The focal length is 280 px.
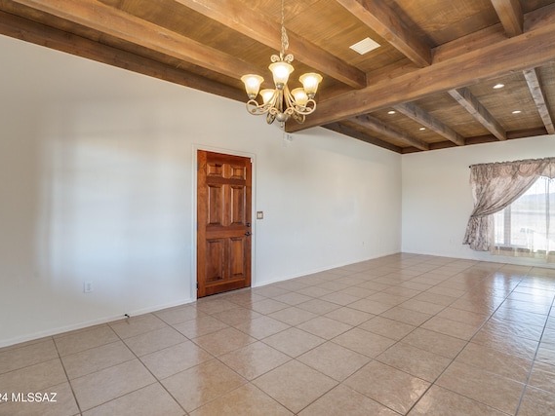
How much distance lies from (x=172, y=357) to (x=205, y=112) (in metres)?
3.06

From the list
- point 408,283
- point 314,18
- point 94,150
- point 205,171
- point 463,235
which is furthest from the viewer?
point 463,235

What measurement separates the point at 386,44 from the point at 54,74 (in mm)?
3503

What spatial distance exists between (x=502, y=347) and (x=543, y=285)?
121 inches

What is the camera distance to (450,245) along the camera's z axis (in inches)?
284

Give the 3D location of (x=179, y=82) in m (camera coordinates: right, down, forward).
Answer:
(-1.28, -1.66, 3.76)

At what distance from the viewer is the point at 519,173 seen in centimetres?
611

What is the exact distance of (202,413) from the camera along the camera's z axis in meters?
1.79

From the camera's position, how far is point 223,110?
13.8 feet

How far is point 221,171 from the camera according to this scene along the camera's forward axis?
421 centimetres

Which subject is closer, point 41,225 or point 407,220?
point 41,225

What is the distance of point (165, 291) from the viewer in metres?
3.69

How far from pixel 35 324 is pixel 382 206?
23.0ft

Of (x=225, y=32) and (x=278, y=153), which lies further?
(x=278, y=153)

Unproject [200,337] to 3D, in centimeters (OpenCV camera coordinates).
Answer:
(-77, 130, 284)

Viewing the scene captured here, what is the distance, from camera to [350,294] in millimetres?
4190

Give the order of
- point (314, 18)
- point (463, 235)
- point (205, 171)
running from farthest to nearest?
1. point (463, 235)
2. point (205, 171)
3. point (314, 18)

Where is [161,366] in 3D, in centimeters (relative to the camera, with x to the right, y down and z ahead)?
(-94, 130, 233)

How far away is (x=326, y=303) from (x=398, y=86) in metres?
2.97

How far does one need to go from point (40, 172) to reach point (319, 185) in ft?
14.0

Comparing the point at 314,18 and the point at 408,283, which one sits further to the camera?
the point at 408,283

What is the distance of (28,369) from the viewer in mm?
2307

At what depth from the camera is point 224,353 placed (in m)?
2.53
